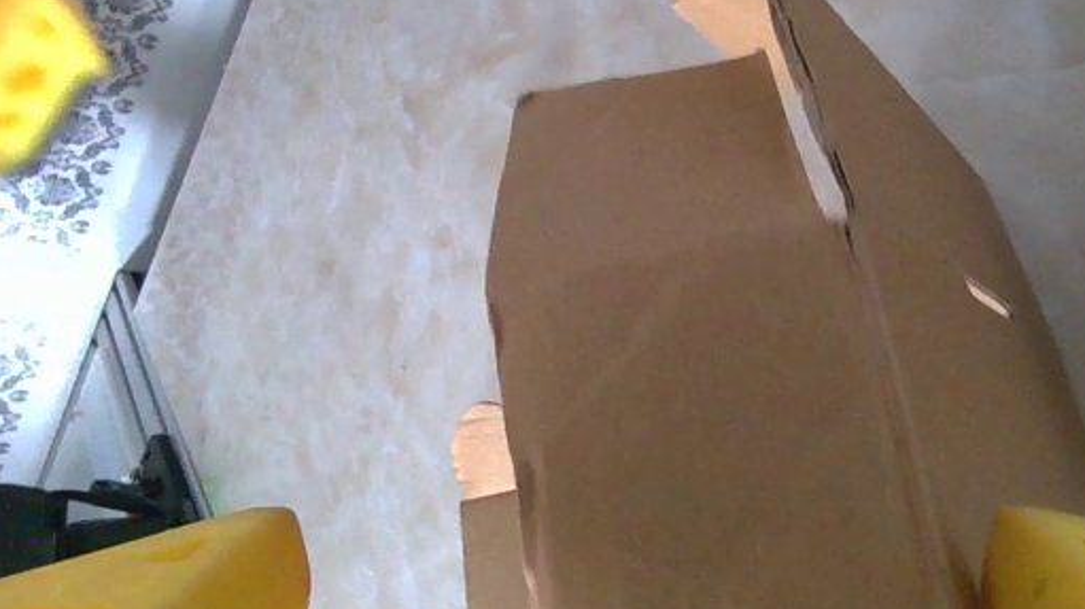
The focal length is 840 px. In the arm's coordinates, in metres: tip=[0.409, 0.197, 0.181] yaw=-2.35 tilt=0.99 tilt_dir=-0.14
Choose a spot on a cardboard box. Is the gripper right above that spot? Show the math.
Cardboard box: at (780, 408)
Where the gripper would land: (647, 551)
Error right in the image ≈ 0.013 m
Error up in the image ≈ 0.015 m
Image right, in the arm's axes = (cos(yaw), sin(yaw)) = (cos(-2.35), sin(-2.35)) = (-0.703, -0.711)
Image up, in the arm's axes = (-sin(yaw), cos(yaw)) = (0.711, -0.703)
Move = error right × image right + error up × image up = 0.013 × (-0.703, -0.711) + 0.015 × (0.711, -0.703) = (0.002, -0.020) m
Goal = tip + move = (0.409, 0.197) + (0.002, -0.020) = (0.411, 0.177) m
Distance to move = √(0.002² + (-0.020)²) = 0.02010 m
Lined up (within 0.02 m)? 0.02010 ≥ 0.02, so no
